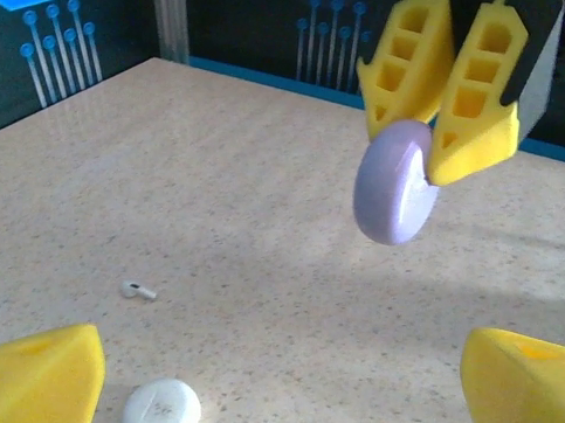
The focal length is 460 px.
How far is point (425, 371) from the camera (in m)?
0.340
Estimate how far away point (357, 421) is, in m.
0.308
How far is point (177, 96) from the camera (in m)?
0.704
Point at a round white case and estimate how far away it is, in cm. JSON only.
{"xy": [162, 415], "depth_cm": 28.8}
